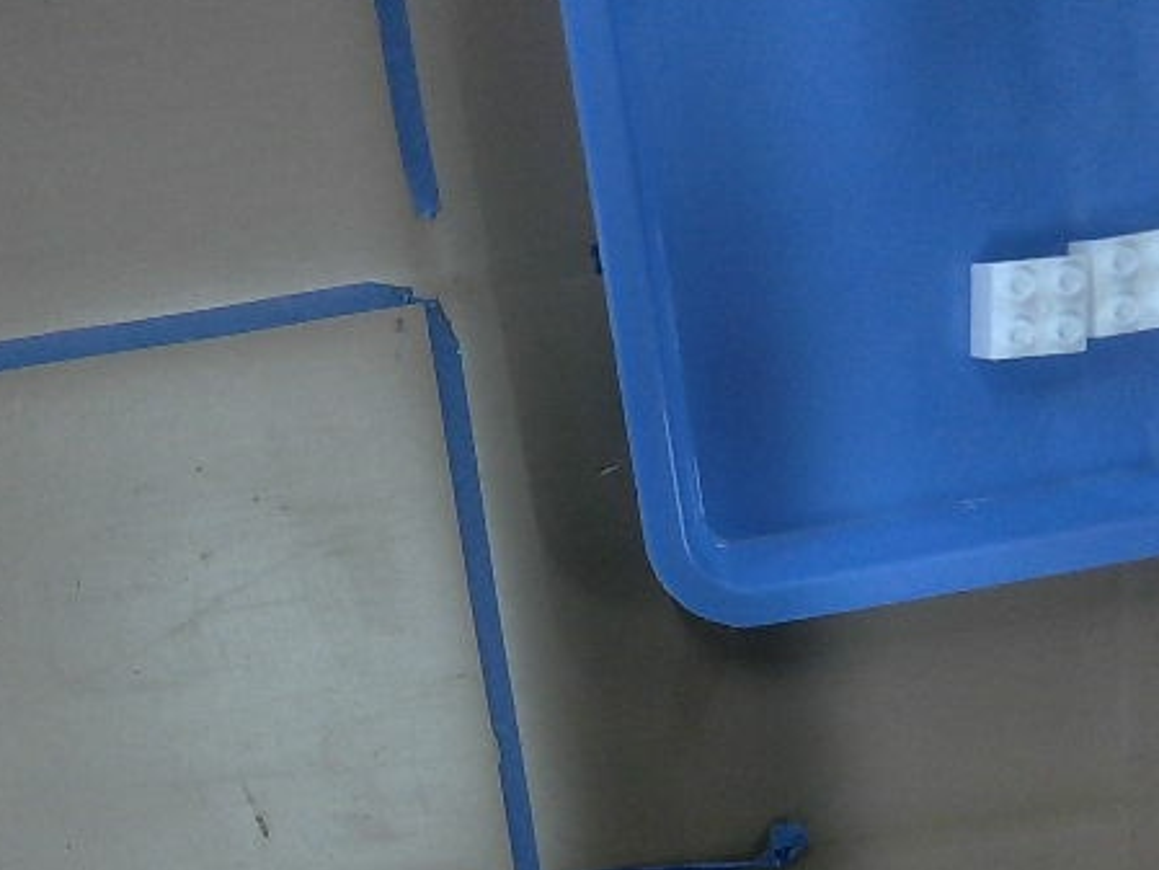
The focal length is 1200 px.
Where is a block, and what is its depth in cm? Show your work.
Position in the image: (1031, 305)
Endpoints: (1024, 262), (1033, 354)
Span in pixels = sqrt((1033 - 1024)**2 + (354 - 262)**2) = 92 px
Physical span ~ 3.1 cm
Distance from the camera = focal length * physical span / span in pixels = 1200 * 3.1 / 92 = 40.4 cm
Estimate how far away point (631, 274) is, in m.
0.39
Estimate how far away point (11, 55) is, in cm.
40.2
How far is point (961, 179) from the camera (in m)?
0.41
